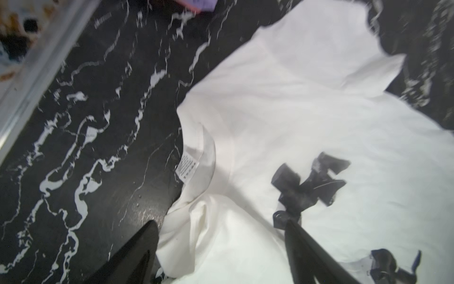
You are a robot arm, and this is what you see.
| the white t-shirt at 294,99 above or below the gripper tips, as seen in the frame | above |
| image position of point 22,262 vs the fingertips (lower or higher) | lower |
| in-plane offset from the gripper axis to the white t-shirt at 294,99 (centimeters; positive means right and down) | (11, -3) |
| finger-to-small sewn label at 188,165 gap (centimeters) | 12 |
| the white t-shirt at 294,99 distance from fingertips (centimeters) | 22 |
